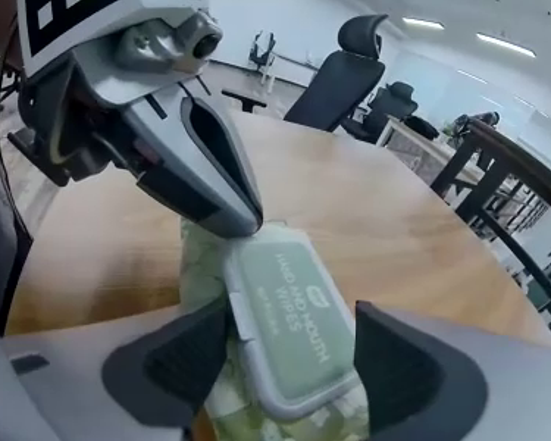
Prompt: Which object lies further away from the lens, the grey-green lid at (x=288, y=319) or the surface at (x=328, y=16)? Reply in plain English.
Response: It's the surface at (x=328, y=16).

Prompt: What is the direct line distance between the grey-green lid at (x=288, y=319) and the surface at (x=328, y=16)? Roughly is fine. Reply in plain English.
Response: Straight line: 610 centimetres.

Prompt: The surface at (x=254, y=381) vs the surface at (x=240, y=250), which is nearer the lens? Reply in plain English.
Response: The surface at (x=254, y=381) is closest.

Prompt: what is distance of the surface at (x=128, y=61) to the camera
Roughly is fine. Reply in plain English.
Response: 7 centimetres from the camera.

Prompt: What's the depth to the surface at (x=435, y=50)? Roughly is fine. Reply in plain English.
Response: 367 centimetres, roughly.

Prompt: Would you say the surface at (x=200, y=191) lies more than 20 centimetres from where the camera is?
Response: No.

